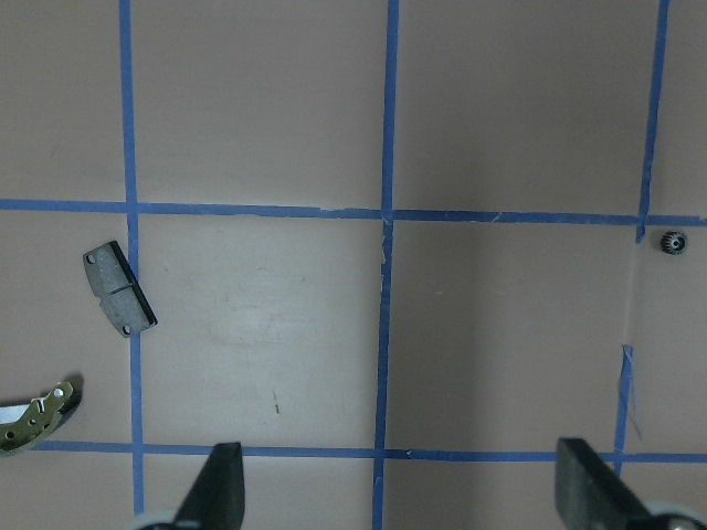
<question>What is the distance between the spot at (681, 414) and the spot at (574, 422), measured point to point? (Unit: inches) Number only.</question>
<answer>4.2</answer>
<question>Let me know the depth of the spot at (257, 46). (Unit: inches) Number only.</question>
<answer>18.2</answer>
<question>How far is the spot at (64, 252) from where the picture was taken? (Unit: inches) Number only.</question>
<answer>19.1</answer>
